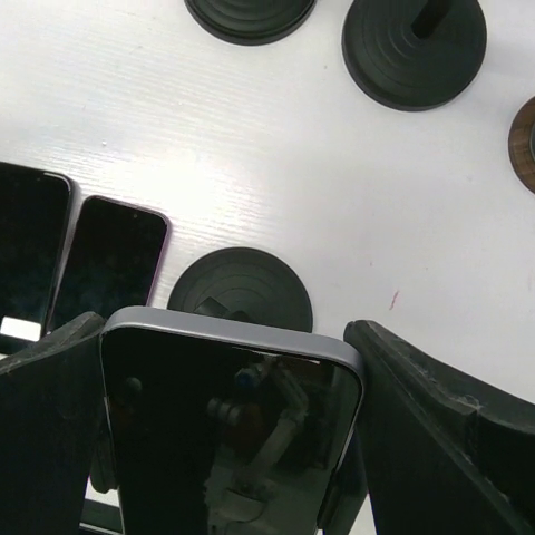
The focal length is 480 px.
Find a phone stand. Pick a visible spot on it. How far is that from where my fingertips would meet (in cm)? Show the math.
Where the fingertips would meet: pixel (229, 325), depth ≈ 14.9 cm
Phone stand: pixel (412, 39), depth ≈ 36.9 cm
Forward = object depth - fingertip depth = 36.9 - 14.9 = 22.0 cm
Right of the fingertips ≈ 13.9 cm
Down from the fingertips ≈ -19.3 cm
Straight-line distance = sqrt(forward^2 + right^2 + down^2) = sqrt(22.0^2 + 13.9^2 + (-19.3)^2) = 32.4 cm
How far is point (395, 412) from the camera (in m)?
0.105
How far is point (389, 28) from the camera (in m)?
0.370
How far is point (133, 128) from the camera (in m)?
0.382
